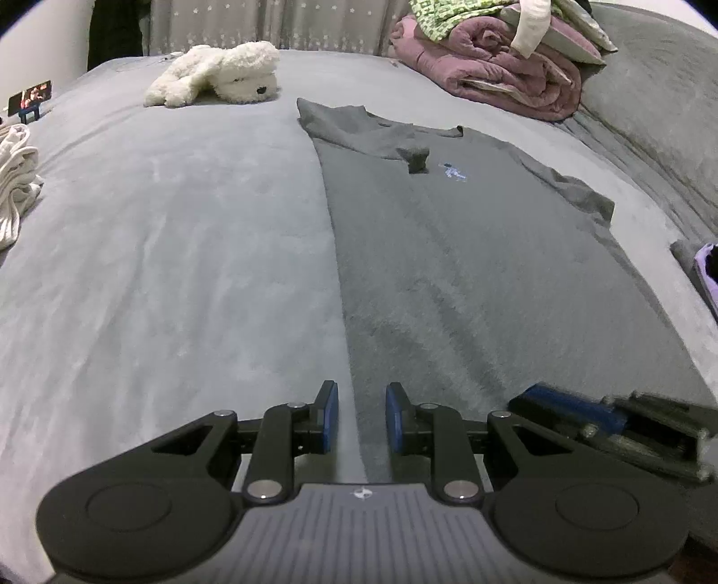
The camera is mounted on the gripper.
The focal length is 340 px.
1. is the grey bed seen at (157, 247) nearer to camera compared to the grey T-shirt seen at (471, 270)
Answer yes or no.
Yes
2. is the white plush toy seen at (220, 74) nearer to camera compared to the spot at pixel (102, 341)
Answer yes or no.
No
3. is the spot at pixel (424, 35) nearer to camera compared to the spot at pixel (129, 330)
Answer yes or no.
No
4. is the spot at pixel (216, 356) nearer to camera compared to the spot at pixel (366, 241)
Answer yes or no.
Yes
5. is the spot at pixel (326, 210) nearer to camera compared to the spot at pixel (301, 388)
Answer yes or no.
No
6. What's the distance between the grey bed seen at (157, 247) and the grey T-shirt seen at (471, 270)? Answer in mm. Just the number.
248
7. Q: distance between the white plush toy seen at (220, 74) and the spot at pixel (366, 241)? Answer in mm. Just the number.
470
